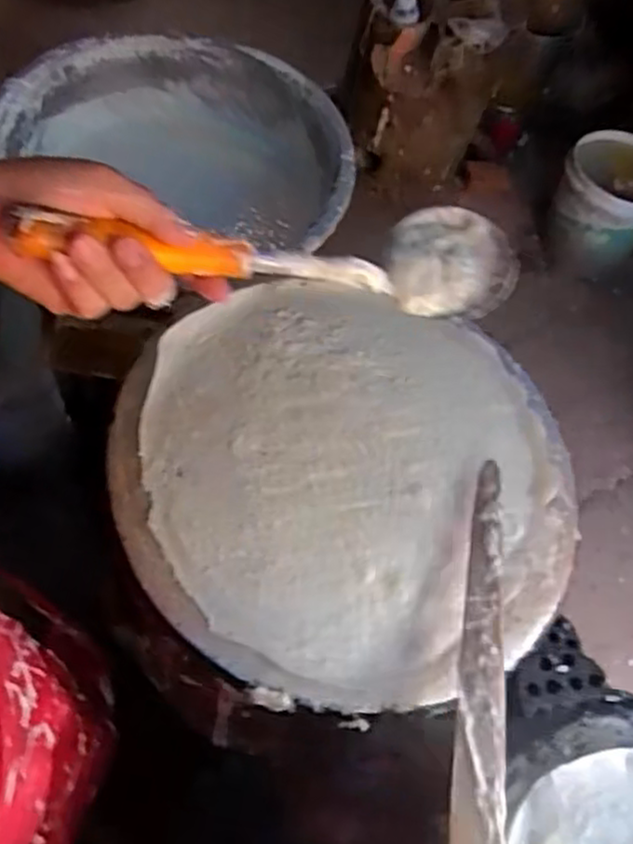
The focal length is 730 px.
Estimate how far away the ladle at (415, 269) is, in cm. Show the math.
Edge pixels: (22, 253), (514, 253)
Physical size ~ 31.5 cm
Apparent size = 514 - 22 = 492 px
Depth = focal length * physical size / apparent size = 730 * 31.5 / 492 = 46.7 cm
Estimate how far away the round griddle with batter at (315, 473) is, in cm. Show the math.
Edge pixels: (106, 491), (576, 491)
Physical size ~ 37.4 cm
Apparent size = 576 - 106 = 470 px
Depth = focal length * physical size / apparent size = 730 * 37.4 / 470 = 58.1 cm
